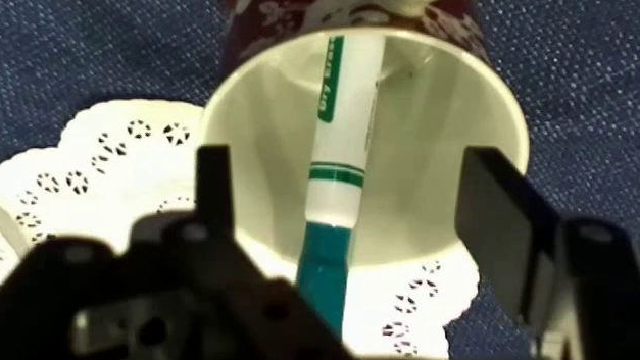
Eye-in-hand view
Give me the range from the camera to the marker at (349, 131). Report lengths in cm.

22.7

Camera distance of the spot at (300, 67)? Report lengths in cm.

26.4

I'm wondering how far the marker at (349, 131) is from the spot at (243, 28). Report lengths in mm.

45

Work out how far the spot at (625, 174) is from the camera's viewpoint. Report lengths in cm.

34.2

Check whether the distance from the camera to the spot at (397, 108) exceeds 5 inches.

Yes

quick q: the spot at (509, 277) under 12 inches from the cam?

Yes

